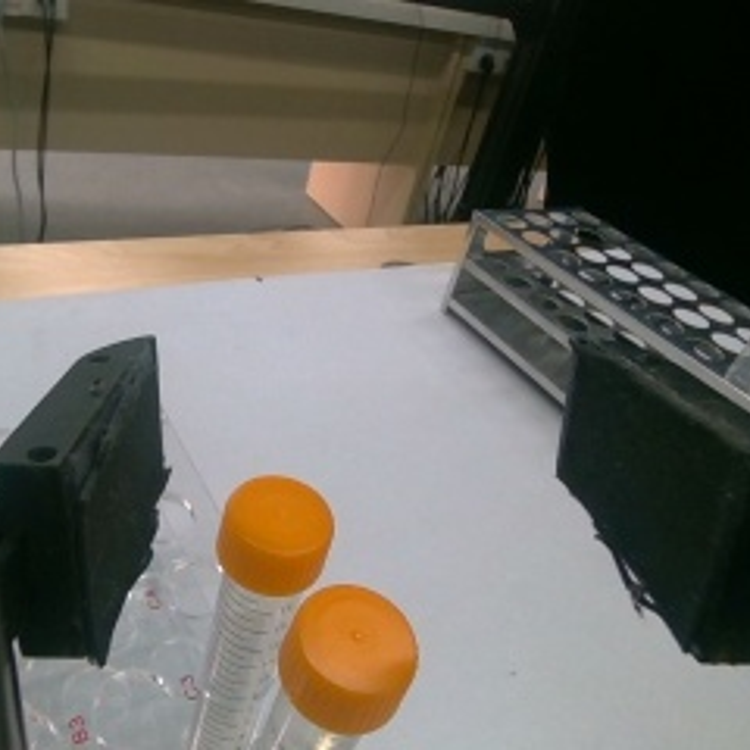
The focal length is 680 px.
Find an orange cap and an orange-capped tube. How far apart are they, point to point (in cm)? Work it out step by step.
Orange cap: at (351, 645), depth ~ 10.6 cm
Orange-capped tube: at (276, 523), depth ~ 12.3 cm
Gap across the image ~ 2.0 cm
Depth gap = 12.3 - 10.6 = 1.7 cm
Distance = sqrt(gap across the image**2 + depth gap**2) = sqrt(2.0**2 + 1.7**2) = 2.6 cm
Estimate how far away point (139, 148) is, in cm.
152.5
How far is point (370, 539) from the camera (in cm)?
28.7
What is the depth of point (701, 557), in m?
0.08
